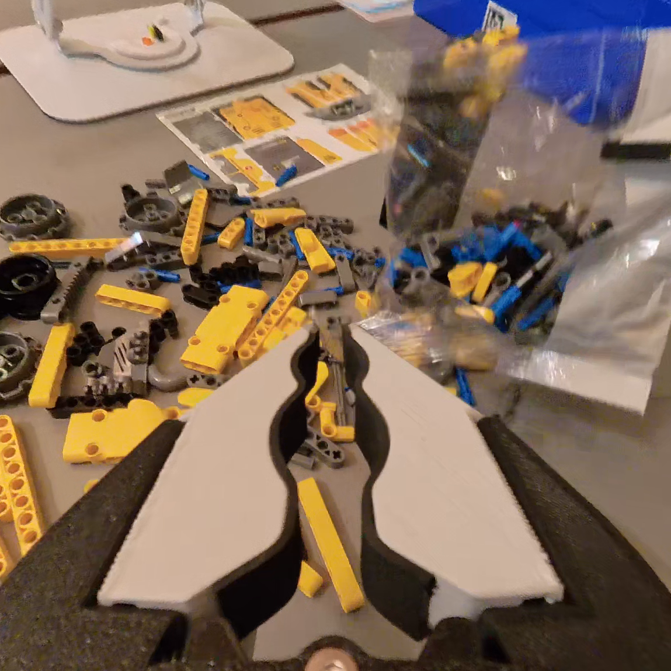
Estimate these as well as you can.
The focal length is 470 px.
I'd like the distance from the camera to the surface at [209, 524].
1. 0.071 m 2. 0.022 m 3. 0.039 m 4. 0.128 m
1
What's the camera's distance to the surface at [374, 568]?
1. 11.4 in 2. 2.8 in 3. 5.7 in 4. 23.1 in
2
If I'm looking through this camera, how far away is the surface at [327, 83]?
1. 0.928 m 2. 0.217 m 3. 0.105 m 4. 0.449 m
4
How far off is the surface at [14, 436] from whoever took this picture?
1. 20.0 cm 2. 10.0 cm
1
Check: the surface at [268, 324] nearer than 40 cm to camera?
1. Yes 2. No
1
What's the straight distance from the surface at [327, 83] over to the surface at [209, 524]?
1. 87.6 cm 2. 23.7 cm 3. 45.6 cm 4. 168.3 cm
3
